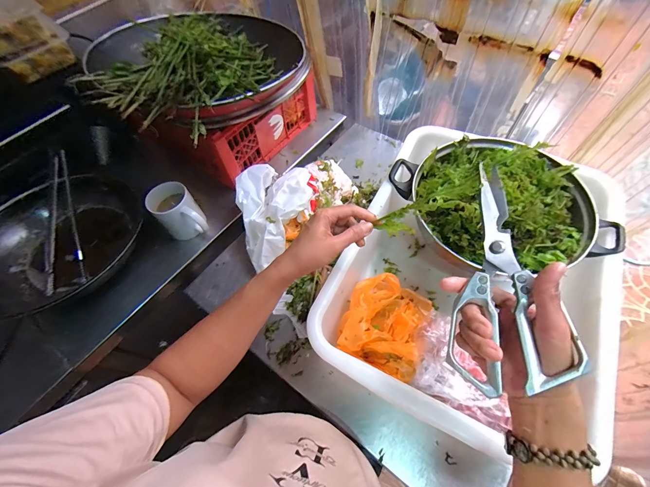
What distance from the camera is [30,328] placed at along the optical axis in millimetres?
537

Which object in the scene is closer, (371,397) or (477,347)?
(477,347)

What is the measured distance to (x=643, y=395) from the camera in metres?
0.513

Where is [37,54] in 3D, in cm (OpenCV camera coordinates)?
(-54.2, -35.7, 56.5)

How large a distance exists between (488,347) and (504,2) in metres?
0.465

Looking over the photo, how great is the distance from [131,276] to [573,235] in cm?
76.1

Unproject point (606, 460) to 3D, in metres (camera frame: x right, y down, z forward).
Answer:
(0.301, 0.231, 0.320)

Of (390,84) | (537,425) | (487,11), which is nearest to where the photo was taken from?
(537,425)

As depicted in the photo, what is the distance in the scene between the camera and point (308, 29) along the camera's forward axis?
646 millimetres

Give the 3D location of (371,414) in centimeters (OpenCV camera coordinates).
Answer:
(7.1, 26.3, 46.1)

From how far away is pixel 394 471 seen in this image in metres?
0.426

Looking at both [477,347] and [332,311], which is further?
[332,311]

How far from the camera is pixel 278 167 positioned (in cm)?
71.4

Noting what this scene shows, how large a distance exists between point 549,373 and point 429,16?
522 millimetres

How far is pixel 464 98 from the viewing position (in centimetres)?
56.6

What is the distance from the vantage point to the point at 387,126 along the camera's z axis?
0.753 metres

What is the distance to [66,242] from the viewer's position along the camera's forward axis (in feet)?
1.944

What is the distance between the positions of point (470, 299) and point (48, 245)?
74.1 cm

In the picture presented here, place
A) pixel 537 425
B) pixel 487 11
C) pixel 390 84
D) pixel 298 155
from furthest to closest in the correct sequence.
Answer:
pixel 298 155 > pixel 390 84 > pixel 487 11 > pixel 537 425

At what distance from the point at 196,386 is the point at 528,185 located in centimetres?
50.0

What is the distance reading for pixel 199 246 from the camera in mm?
615

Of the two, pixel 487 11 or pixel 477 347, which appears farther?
pixel 487 11

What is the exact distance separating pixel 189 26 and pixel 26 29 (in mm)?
309
